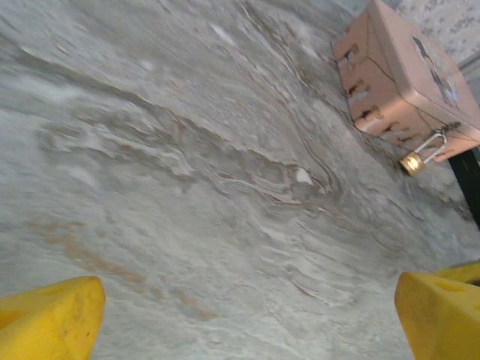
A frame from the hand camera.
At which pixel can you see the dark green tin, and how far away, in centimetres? not found
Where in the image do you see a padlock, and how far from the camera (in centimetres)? (x=411, y=162), 41.7 centimeters
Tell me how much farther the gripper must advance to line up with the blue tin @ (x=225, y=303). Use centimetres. not found
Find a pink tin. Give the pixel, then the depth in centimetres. (x=405, y=82), 34.7 centimeters
